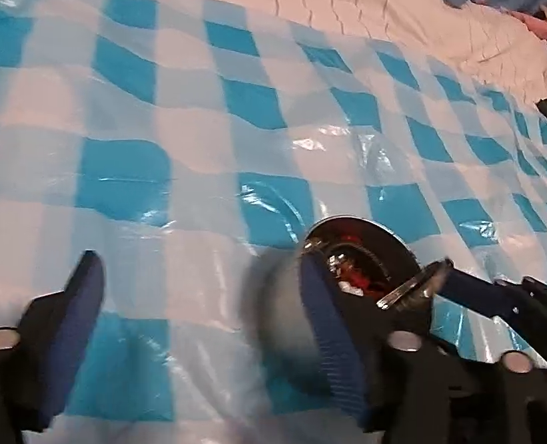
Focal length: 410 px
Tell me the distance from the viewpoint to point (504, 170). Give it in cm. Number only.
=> 44.5
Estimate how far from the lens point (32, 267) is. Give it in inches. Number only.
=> 7.0
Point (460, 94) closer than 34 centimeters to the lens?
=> No
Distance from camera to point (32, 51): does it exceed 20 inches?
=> No
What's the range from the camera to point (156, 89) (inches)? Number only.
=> 11.6
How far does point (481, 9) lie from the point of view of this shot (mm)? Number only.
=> 846
